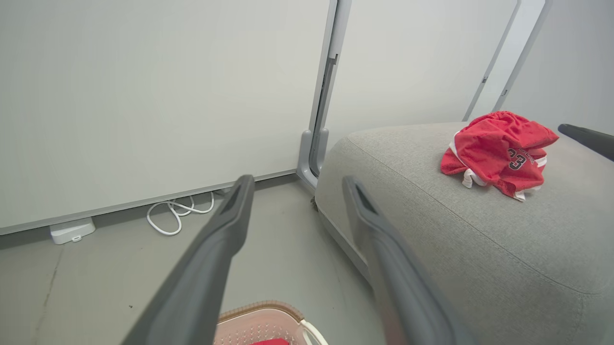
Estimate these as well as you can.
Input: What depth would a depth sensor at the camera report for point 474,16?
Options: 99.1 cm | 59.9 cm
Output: 99.1 cm
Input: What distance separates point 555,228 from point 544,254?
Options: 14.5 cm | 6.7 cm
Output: 6.7 cm
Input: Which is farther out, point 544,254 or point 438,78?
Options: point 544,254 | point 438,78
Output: point 438,78
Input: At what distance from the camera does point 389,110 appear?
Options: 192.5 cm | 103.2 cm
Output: 103.2 cm
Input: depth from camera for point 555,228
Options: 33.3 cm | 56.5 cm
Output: 33.3 cm
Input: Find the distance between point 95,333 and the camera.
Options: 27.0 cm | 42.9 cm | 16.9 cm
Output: 42.9 cm
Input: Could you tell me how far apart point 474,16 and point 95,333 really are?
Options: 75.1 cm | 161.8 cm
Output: 161.8 cm
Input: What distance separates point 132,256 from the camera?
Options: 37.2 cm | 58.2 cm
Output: 58.2 cm
